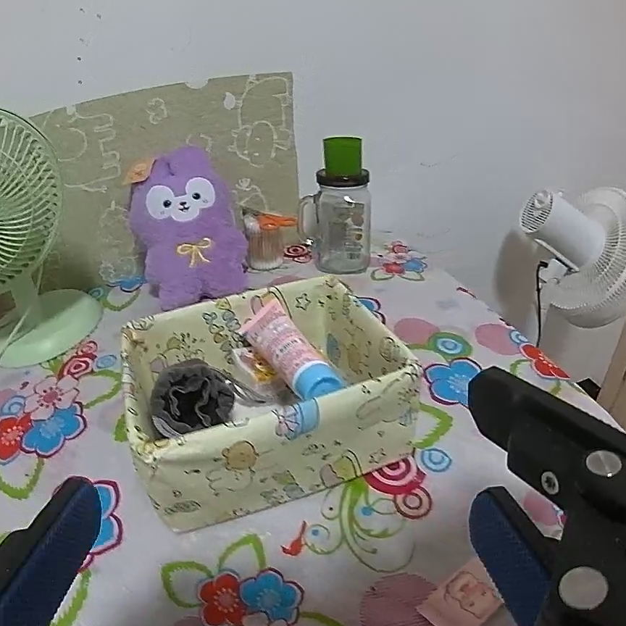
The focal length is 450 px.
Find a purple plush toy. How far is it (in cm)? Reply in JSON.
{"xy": [187, 230], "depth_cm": 54.1}
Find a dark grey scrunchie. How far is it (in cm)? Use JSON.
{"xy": [190, 396], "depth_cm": 29.9}
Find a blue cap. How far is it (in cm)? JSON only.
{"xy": [317, 381], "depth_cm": 27.9}
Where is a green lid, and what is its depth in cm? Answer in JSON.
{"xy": [343, 156], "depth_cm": 53.4}
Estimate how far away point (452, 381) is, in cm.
42.2
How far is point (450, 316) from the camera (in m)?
0.518
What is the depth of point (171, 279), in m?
0.551
